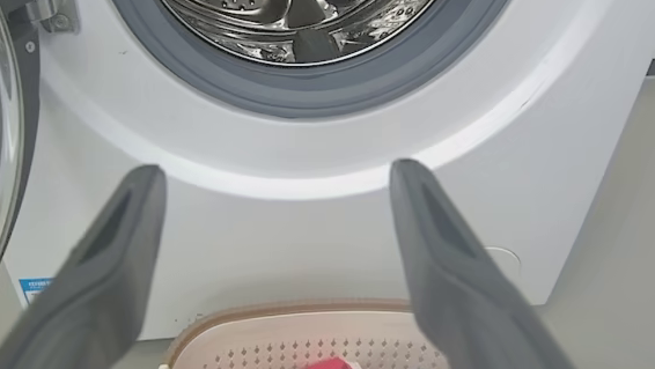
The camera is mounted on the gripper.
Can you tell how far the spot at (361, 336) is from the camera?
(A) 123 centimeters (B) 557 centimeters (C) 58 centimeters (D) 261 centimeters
C

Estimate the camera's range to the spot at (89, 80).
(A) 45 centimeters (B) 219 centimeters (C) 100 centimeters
A

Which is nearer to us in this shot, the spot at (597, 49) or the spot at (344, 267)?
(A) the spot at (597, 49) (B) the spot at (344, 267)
A

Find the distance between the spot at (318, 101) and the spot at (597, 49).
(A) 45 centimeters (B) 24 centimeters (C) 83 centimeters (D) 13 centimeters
B

